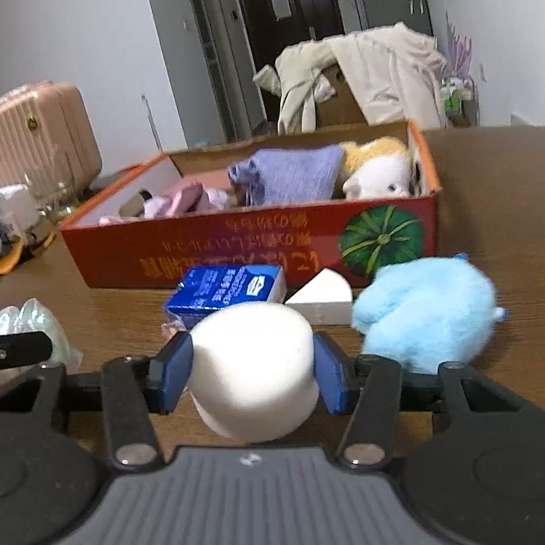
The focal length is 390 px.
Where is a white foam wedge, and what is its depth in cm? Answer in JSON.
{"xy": [322, 298], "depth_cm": 24.7}
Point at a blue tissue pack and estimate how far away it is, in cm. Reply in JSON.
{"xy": [225, 293], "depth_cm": 26.5}
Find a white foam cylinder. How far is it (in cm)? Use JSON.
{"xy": [254, 368], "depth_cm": 12.6}
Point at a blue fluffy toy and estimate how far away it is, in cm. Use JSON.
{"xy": [426, 314], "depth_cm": 19.0}
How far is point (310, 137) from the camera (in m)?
0.450
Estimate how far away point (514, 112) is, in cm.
118.8
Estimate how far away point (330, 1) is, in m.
3.874
